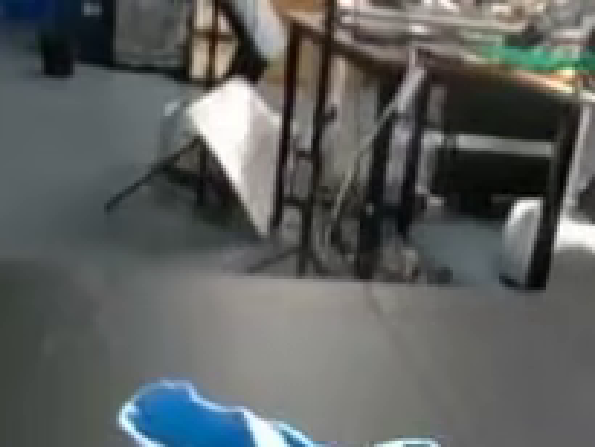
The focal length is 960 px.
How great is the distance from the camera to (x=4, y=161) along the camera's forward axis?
3916 mm

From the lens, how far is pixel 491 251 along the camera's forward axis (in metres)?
3.538

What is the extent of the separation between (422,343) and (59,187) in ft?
10.637

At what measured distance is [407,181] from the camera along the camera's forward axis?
3.564 metres

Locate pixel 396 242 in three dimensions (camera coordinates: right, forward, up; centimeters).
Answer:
(34.7, 334.8, -7.0)

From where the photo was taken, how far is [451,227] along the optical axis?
3.769 metres

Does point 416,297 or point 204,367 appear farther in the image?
point 416,297

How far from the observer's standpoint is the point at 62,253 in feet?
9.715

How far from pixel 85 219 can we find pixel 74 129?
1.367 meters

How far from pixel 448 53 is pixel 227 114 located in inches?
52.76

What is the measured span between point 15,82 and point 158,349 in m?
5.205

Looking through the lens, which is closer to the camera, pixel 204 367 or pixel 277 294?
pixel 204 367

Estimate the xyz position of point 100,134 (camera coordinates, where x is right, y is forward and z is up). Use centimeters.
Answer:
(-91.4, 449.0, 40.2)

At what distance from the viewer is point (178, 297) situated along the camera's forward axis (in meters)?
0.584

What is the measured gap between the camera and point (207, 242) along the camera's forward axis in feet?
10.518

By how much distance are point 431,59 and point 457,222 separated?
1.603 metres

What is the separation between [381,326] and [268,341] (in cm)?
7.8

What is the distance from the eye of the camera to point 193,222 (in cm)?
339.9

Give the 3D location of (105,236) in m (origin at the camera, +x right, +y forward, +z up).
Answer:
(-0.629, 3.157, -0.047)

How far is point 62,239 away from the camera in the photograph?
3.079m
